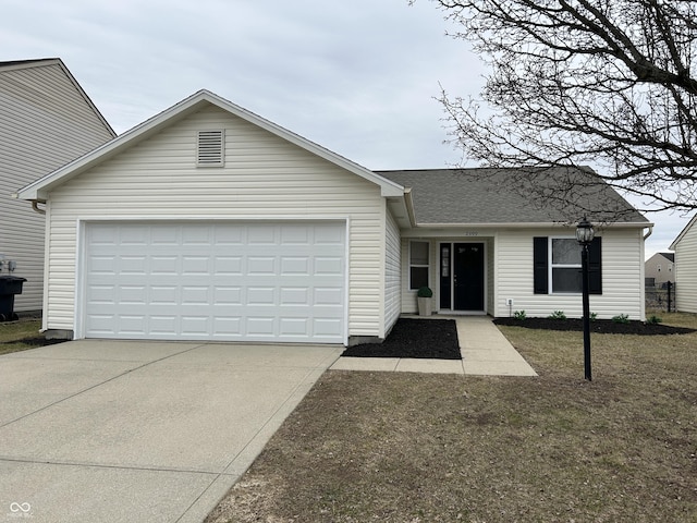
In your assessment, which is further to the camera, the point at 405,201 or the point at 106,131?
the point at 106,131

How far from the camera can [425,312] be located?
13.6 m

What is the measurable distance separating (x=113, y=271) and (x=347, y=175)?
4.98 meters

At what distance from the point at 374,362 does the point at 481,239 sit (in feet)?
27.5

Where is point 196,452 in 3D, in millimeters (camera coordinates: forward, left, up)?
(3635, 1220, -1535)

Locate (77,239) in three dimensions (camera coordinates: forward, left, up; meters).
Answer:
(8.87, 5.30, 0.44)

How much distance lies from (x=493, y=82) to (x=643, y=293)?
416 inches

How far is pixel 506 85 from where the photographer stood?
4.59m

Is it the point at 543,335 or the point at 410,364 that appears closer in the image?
the point at 410,364

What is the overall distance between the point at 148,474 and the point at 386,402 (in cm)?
250

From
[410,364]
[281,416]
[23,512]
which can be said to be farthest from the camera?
[410,364]

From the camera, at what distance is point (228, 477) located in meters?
3.23

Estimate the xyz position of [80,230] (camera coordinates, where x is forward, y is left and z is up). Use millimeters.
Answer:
(8875, 5264, 609)

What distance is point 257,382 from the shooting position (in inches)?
225

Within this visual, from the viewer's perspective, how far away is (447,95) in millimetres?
4941

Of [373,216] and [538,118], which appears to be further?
[373,216]

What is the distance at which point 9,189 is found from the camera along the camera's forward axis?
44.3 ft

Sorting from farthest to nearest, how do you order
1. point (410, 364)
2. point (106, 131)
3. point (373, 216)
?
point (106, 131)
point (373, 216)
point (410, 364)

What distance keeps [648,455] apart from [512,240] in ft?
32.2

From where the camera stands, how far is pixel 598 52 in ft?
13.7

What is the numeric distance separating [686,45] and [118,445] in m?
5.88

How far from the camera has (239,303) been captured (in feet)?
28.3

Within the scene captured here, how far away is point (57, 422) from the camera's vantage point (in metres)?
4.32
